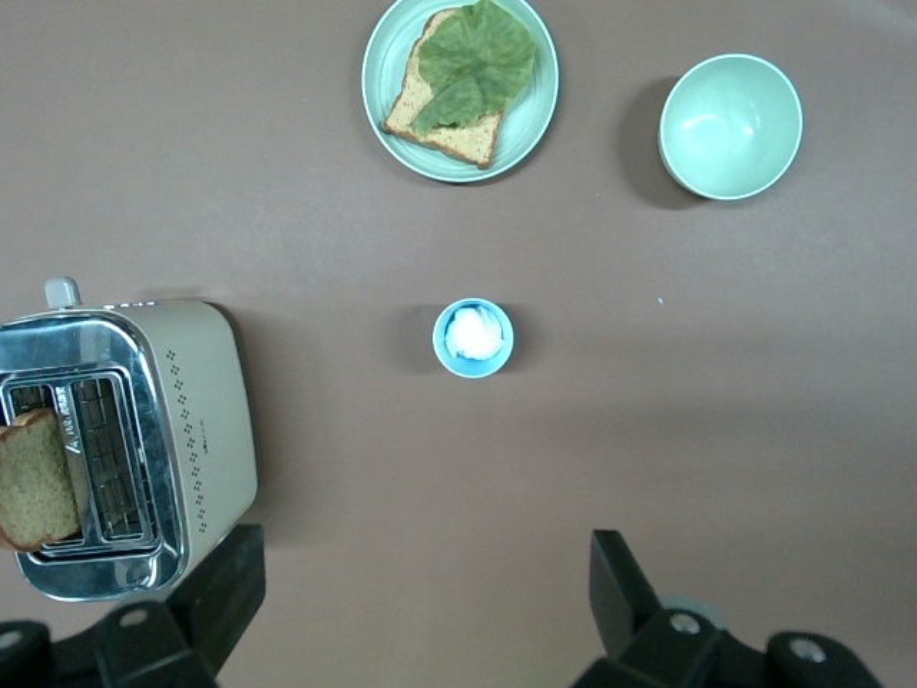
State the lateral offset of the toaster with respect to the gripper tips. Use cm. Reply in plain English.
Roughly 25.3 centimeters left.
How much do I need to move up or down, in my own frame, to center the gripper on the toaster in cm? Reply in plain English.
Go 1.2 centimeters up.
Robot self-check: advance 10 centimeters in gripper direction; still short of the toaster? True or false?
True.
